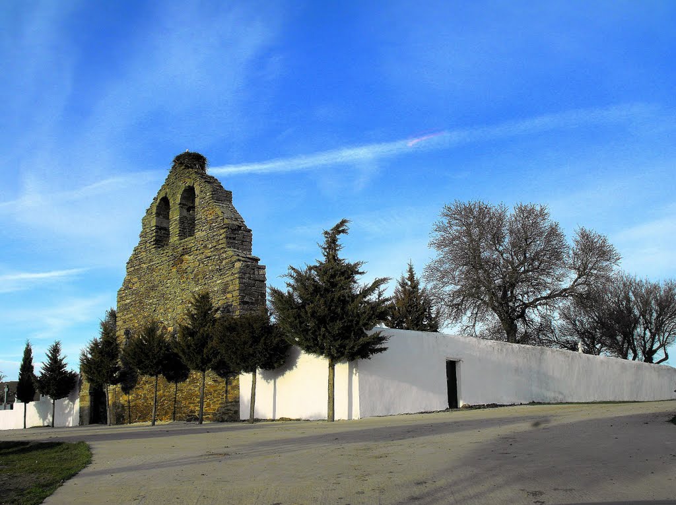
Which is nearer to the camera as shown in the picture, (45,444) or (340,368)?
(45,444)

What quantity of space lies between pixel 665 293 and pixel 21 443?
128 feet

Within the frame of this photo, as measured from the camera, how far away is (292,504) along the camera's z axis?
16.5 feet

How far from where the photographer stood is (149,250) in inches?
934

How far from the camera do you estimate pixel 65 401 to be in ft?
93.5

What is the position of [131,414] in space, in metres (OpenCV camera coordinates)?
(-7.40, 5.80, 22.56)

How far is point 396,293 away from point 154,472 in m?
26.9

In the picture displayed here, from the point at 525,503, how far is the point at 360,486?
149cm

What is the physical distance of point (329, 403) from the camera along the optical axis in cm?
1512

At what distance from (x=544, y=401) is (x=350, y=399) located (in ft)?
31.0

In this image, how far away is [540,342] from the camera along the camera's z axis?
31.1 m

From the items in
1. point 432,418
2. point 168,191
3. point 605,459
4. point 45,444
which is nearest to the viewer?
point 605,459

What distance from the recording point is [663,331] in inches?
1571

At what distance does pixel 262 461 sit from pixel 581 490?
3734 mm

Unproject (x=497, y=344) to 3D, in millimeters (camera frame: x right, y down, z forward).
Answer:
(5146, 2983, 20297)

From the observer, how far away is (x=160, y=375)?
2144 centimetres

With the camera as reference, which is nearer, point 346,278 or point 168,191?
point 346,278

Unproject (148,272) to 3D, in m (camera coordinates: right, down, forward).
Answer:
(-7.09, 0.74, 23.50)

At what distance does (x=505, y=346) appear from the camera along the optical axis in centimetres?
2064

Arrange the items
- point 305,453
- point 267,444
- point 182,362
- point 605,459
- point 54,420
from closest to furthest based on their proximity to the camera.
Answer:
point 605,459
point 305,453
point 267,444
point 182,362
point 54,420

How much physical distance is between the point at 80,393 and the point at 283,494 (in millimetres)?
22925

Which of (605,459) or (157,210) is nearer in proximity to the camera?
(605,459)

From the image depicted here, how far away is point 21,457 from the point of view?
32.6 feet
